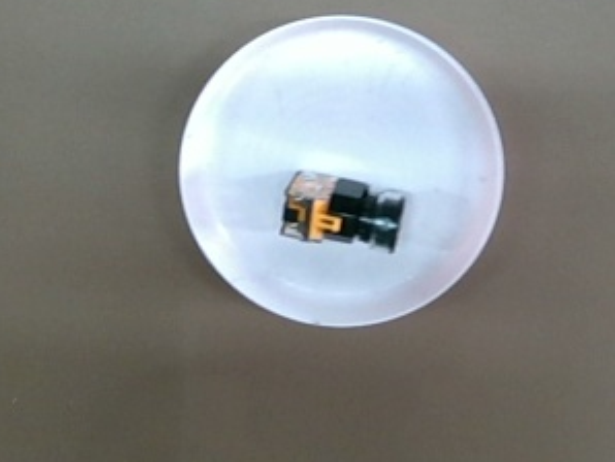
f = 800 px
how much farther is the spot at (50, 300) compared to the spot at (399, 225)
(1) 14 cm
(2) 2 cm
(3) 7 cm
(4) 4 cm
(3)
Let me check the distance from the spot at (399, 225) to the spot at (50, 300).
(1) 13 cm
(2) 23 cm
(2)
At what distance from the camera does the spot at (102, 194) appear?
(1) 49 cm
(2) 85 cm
(1)
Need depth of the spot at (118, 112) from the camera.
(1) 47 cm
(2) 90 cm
(1)
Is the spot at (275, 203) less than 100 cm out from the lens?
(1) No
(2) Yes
(2)
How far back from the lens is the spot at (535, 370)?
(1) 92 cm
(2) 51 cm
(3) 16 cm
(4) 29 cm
(2)
